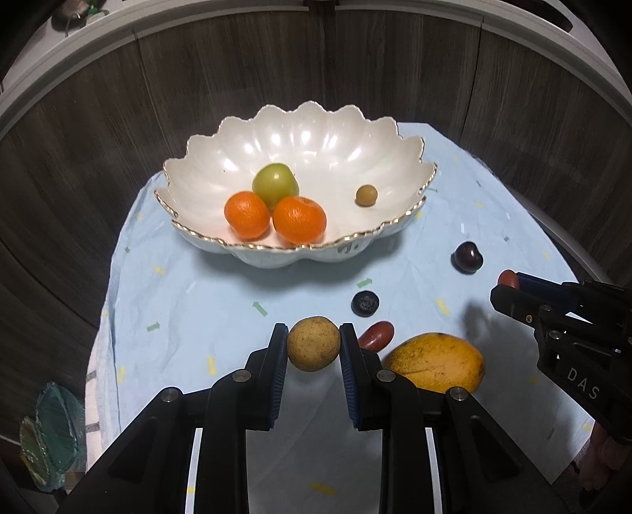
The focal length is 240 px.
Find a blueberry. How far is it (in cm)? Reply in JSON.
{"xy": [365, 303], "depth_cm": 18.1}
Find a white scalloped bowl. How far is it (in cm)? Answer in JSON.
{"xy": [316, 135], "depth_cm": 30.7}
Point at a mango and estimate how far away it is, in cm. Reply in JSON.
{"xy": [435, 362], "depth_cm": 12.9}
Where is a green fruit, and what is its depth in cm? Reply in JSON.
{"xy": [275, 184], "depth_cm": 21.3}
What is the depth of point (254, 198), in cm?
20.0
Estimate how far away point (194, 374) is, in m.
0.156
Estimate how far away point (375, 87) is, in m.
0.439
